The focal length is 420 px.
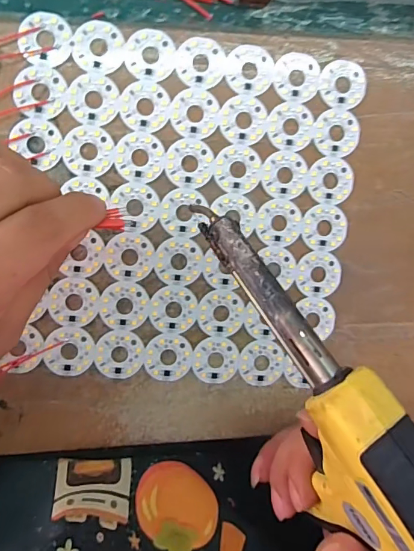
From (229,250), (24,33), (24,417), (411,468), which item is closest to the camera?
(411,468)

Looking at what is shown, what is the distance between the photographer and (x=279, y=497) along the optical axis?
0.252m

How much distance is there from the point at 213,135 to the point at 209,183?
0.030 meters

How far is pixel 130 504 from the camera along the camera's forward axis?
0.811 ft

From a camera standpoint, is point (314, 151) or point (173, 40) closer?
point (173, 40)

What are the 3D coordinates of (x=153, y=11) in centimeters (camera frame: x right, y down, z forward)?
(-3.3, -16.1, 23.4)

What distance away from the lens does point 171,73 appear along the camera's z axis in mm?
238

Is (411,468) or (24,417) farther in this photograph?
(24,417)

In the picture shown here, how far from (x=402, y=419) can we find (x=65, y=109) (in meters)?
0.228

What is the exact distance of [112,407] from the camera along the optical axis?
274 millimetres

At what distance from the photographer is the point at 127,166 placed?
0.246 metres

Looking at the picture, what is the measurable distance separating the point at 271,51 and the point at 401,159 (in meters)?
0.111

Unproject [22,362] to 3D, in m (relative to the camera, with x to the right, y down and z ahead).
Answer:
(-0.113, 0.051, 0.259)

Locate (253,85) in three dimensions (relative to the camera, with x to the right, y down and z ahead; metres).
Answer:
(0.028, -0.119, 0.247)

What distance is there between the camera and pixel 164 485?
0.263 metres

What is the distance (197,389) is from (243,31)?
0.753 feet

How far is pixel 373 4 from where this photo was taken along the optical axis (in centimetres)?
25.5

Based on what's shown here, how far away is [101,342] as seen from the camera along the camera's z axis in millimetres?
264

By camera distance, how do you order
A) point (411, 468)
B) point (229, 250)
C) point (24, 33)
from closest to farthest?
1. point (411, 468)
2. point (229, 250)
3. point (24, 33)

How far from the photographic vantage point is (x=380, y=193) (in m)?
0.276

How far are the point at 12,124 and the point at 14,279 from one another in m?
0.129

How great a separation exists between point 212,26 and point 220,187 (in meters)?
0.100
